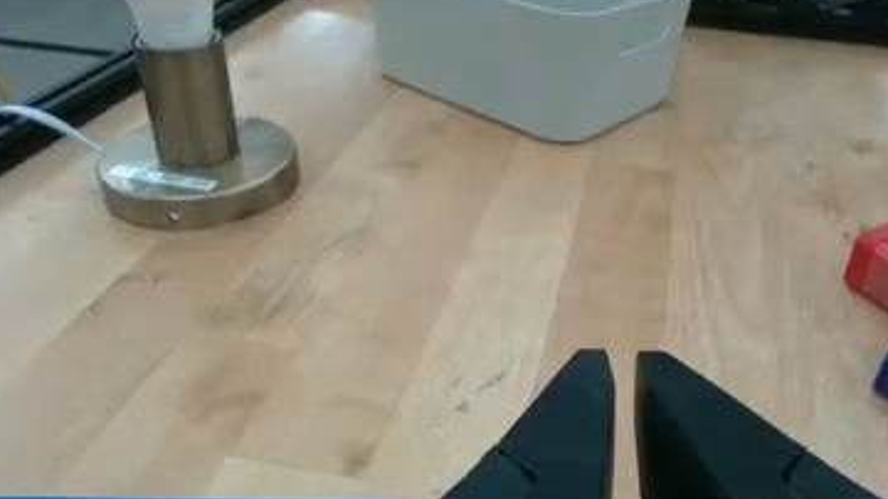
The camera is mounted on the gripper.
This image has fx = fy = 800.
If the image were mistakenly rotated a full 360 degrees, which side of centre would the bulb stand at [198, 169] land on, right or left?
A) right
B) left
B
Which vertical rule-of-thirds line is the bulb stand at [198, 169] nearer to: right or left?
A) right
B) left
B
